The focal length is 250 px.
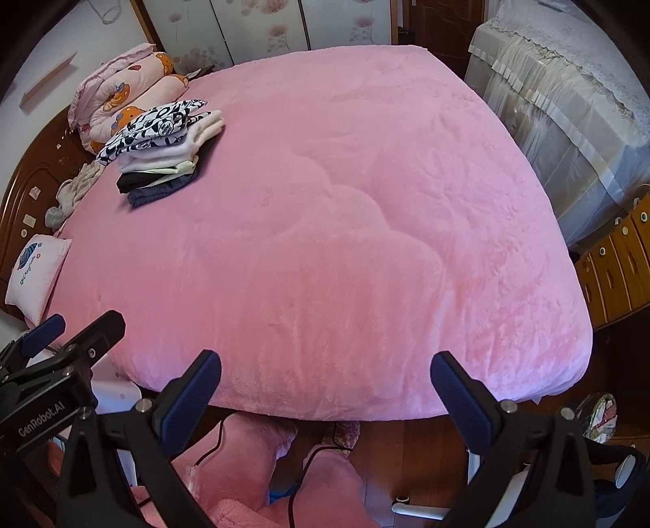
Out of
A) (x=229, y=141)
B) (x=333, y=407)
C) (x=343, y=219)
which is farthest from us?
(x=229, y=141)

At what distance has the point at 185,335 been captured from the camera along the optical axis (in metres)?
0.403

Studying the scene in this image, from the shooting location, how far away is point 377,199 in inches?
18.41

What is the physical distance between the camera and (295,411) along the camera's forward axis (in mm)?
366

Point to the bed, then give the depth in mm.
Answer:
(345, 223), 451 mm

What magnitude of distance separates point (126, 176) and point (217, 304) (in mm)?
515

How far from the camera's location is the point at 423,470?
0.659 metres

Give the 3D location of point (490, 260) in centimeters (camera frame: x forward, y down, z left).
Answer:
(37.8, -3.2, -29.9)

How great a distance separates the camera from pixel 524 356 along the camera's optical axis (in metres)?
0.309

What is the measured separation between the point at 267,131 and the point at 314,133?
5.90 inches

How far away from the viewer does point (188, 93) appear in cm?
103.7

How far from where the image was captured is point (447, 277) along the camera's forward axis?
1.244 feet

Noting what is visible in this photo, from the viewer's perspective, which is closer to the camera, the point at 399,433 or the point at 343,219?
the point at 343,219

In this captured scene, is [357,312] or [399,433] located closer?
[357,312]

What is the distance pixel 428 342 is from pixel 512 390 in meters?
0.206

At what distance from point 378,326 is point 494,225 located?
31.3 cm

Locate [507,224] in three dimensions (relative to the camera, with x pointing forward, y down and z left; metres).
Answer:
(0.400, -0.108, -0.371)

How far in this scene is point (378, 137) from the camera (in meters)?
0.551
